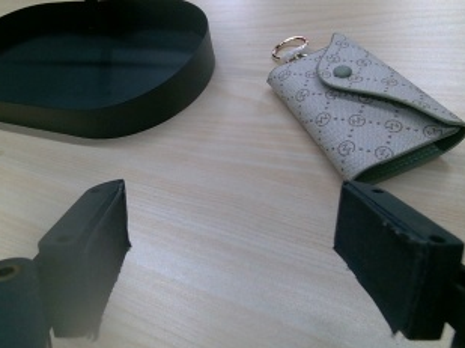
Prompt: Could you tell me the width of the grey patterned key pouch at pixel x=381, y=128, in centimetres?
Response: Roughly 6.0 cm.

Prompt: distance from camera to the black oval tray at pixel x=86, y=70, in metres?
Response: About 0.314 m from the camera.

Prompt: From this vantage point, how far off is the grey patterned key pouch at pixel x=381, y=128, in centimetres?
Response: Depth: 17.2 cm.

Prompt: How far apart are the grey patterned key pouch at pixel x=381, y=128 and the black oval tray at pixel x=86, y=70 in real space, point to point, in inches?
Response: My estimate is 10.3 in.

